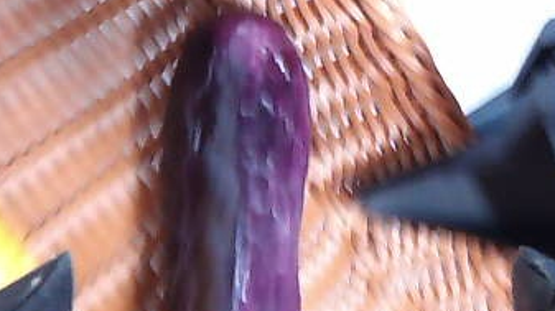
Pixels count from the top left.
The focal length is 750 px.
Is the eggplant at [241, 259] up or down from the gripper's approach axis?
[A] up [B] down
[B]
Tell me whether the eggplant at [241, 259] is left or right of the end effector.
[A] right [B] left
[B]
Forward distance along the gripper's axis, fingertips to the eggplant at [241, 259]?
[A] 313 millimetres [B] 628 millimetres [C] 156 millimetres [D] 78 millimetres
[D]
